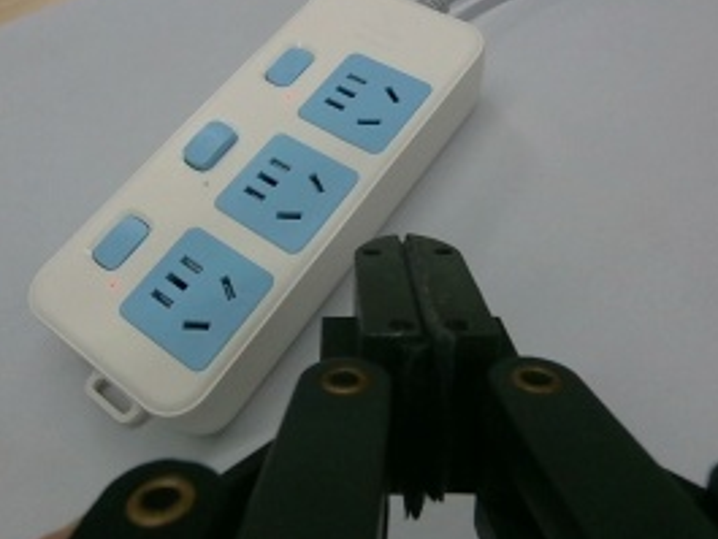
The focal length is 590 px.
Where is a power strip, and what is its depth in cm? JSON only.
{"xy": [188, 280], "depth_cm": 17.1}
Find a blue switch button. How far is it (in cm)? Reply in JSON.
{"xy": [125, 236], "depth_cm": 18.0}
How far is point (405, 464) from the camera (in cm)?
8.0
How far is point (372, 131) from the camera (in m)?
0.189
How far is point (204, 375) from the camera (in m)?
0.157
